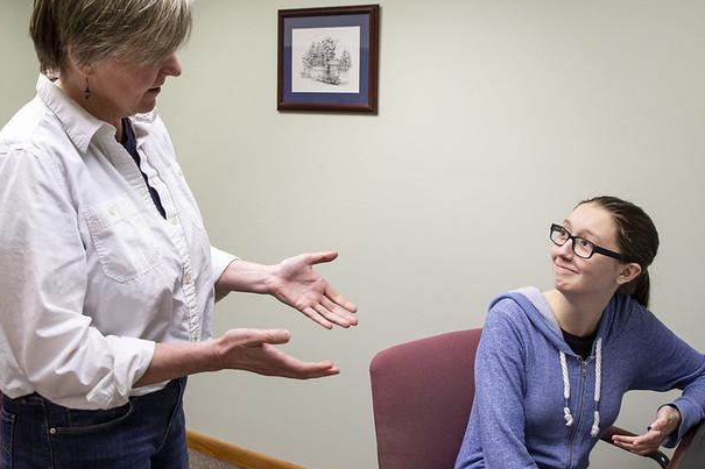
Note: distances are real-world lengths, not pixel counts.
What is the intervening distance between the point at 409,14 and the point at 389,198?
24.1 inches

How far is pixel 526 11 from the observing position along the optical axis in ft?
8.03

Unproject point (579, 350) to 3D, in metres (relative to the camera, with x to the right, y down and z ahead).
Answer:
(0.52, 0.27, 1.85)

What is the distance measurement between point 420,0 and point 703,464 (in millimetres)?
1672

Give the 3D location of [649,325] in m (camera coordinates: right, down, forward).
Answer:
(0.72, 0.22, 1.95)

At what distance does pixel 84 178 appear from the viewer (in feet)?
4.32

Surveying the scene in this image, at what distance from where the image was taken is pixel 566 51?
2.40 m

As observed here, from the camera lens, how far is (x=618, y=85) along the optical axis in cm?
233

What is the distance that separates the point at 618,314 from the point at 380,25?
1.32 metres

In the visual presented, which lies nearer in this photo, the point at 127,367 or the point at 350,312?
the point at 127,367

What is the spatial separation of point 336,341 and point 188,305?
159cm

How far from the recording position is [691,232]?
2.27 meters

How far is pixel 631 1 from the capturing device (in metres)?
2.28

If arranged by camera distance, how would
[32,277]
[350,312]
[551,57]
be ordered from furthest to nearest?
[551,57] > [350,312] > [32,277]

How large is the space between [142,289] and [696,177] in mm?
1616

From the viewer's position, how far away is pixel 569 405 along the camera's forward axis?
1.79 metres

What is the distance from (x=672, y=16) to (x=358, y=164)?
1.12 metres

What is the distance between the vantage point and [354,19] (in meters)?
2.75

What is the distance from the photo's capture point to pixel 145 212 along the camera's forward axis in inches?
54.9

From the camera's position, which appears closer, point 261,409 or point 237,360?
point 237,360

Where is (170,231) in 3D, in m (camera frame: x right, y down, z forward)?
(-0.32, -0.01, 1.42)

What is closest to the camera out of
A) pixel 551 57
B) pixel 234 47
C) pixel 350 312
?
pixel 350 312

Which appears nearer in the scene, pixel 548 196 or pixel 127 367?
pixel 127 367
